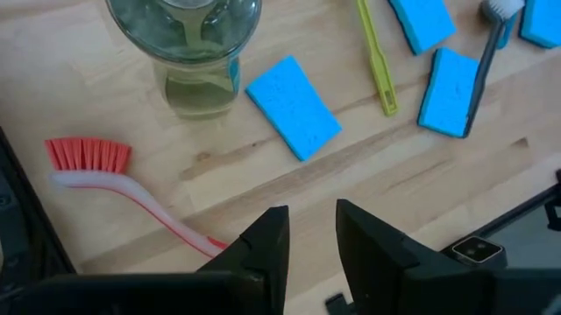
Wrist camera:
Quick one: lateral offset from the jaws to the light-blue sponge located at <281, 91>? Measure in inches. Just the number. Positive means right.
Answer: -0.5
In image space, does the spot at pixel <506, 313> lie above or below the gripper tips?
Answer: below
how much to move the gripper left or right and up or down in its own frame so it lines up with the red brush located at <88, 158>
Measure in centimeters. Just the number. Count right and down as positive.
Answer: [-18.6, 3.0]
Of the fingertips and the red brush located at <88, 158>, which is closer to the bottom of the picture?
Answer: the fingertips
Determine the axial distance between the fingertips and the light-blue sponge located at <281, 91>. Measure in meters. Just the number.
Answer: 0.216
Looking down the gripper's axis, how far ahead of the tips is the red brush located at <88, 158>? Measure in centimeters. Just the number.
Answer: 14.3
